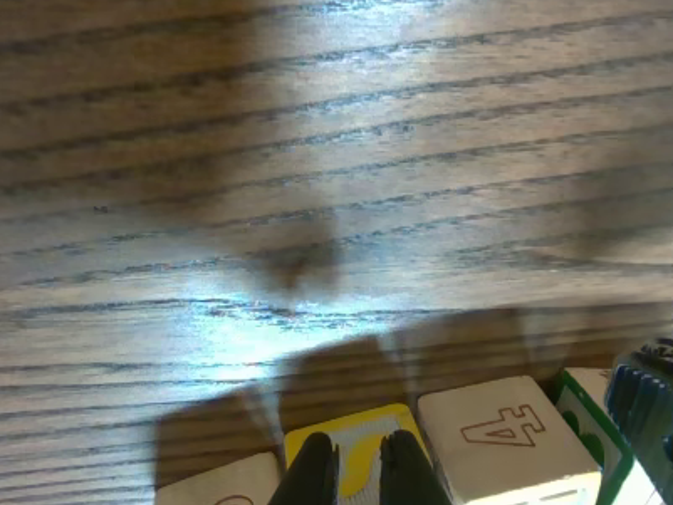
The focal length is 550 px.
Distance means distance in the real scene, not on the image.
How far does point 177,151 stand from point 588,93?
0.247 ft

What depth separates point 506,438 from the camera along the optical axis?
0.370 ft

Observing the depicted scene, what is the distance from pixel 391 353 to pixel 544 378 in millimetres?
42

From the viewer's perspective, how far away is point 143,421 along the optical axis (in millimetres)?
117

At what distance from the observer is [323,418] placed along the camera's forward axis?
0.13 metres

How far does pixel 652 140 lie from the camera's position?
0.11 meters

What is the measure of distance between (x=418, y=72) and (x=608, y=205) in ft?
0.17

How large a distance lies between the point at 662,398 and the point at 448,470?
42mm

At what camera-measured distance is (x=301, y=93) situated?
0.09 meters

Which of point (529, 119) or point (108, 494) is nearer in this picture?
point (529, 119)

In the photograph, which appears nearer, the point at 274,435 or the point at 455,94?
the point at 455,94

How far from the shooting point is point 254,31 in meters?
0.09

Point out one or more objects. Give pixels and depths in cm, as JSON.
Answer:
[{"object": "yellow block", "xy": [353, 443], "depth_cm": 11.9}]

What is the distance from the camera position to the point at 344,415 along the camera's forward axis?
12.6 centimetres

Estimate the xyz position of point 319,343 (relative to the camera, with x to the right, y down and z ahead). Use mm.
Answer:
(-4, 19, 116)

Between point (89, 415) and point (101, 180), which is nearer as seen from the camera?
point (101, 180)

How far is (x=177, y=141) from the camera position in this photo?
92mm

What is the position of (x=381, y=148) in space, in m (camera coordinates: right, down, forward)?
(0.008, -0.019, 0.099)
